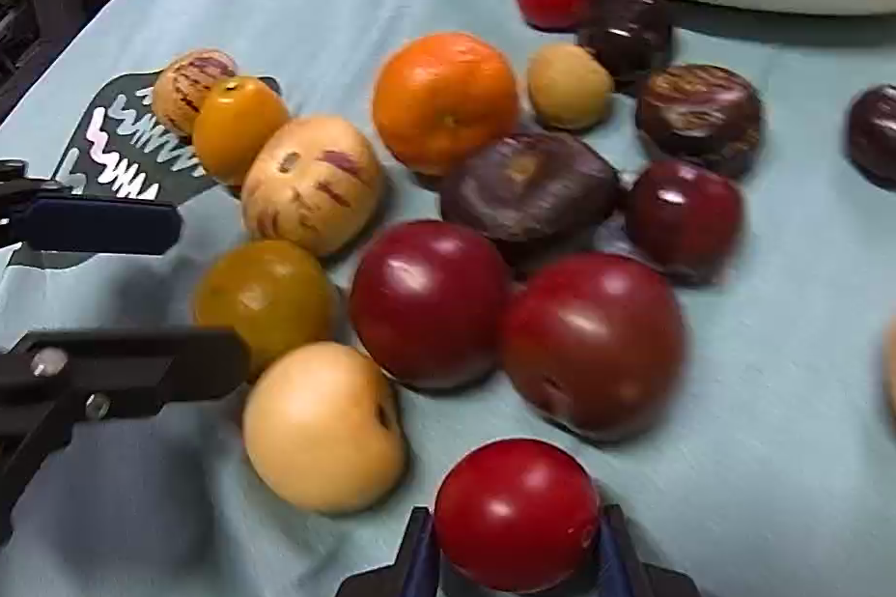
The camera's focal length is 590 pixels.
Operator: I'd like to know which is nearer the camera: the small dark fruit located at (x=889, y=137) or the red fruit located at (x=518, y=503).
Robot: red fruit
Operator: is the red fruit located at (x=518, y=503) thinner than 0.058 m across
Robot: Yes.
